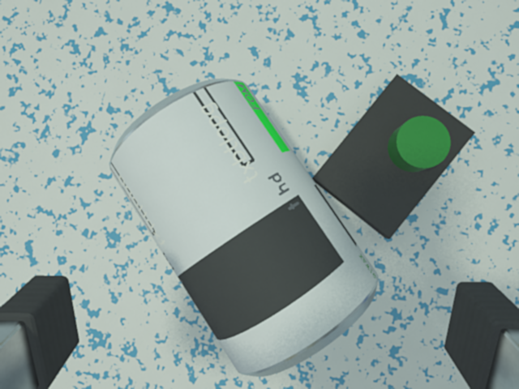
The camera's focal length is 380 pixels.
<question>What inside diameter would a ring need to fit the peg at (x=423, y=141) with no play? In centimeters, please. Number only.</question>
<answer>2.6</answer>
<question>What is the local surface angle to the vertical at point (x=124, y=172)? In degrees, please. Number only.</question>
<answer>44</answer>
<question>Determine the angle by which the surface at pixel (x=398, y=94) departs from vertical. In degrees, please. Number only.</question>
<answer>90</answer>
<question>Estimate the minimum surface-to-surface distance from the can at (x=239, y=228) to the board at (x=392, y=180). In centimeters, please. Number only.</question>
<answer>1.4</answer>
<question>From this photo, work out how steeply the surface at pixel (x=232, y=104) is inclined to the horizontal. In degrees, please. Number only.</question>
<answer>42</answer>
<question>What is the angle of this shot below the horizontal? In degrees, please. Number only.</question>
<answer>85</answer>
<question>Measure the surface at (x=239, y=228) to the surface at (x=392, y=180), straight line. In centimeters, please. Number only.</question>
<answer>10.1</answer>
